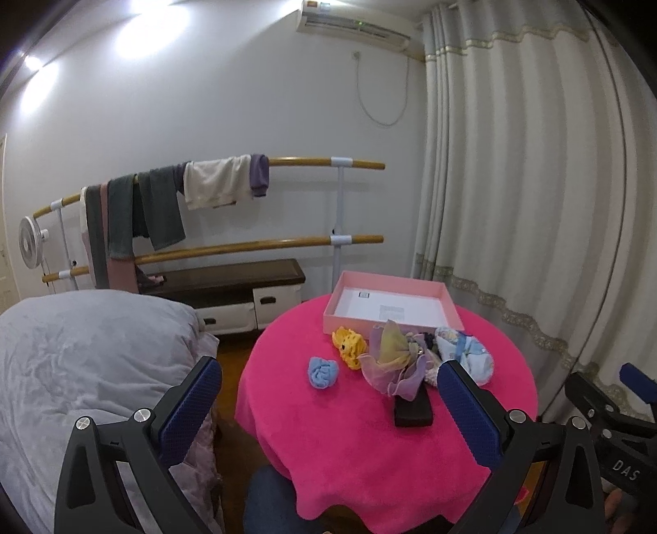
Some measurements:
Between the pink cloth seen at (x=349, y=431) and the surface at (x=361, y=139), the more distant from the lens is the surface at (x=361, y=139).
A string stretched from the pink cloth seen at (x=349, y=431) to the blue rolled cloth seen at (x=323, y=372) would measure 10.5 centimetres.
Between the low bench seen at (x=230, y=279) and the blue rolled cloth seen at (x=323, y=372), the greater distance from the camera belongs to the low bench.
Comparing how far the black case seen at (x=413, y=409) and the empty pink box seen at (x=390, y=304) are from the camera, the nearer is the black case.
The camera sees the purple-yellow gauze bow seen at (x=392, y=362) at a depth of 34.8 centimetres.
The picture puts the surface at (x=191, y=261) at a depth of 160.7 centimetres.
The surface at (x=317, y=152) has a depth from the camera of 164.3 centimetres.
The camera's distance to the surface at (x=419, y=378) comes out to 32.2 centimetres.
